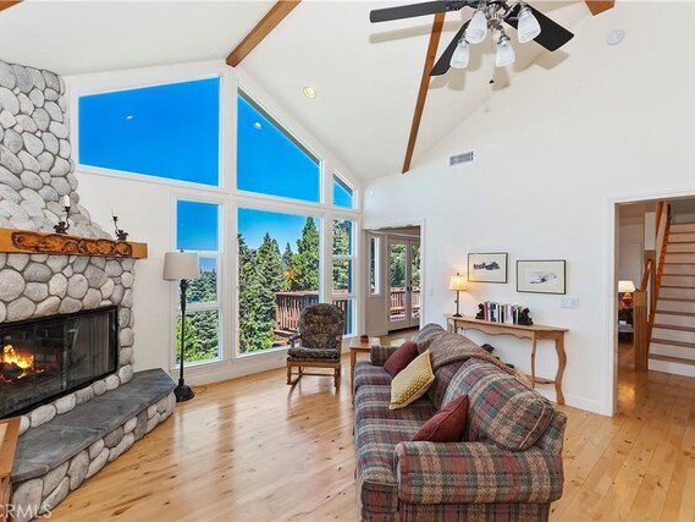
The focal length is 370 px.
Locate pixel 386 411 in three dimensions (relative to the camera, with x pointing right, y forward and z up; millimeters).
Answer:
(275, 2646, -1073)

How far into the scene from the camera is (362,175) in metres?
6.71

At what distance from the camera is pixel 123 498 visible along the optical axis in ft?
7.85

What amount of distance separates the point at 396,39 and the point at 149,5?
239 cm

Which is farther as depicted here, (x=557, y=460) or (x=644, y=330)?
(x=644, y=330)

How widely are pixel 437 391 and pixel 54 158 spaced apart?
3.98 meters

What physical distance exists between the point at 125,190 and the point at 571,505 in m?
4.92

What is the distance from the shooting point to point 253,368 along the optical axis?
5.26 metres

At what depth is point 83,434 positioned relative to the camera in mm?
2567

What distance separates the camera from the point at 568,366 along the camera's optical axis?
13.9 ft

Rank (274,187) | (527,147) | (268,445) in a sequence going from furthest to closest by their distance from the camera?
(274,187) → (527,147) → (268,445)

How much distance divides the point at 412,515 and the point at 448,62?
9.71ft

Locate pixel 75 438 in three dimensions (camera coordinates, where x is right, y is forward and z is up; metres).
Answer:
(-1.90, 2.51, -1.23)

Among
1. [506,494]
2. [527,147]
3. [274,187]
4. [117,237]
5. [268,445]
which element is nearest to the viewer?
[506,494]

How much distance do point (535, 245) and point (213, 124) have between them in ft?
14.5

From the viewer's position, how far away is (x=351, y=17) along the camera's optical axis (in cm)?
381

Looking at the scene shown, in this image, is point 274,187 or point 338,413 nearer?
point 338,413

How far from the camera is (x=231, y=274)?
16.5ft

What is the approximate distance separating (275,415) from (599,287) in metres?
3.67

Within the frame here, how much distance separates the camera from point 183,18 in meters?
3.53

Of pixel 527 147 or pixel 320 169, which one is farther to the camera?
pixel 320 169

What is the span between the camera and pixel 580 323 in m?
4.17

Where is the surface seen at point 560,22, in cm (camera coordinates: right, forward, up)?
(235, 417, 264)
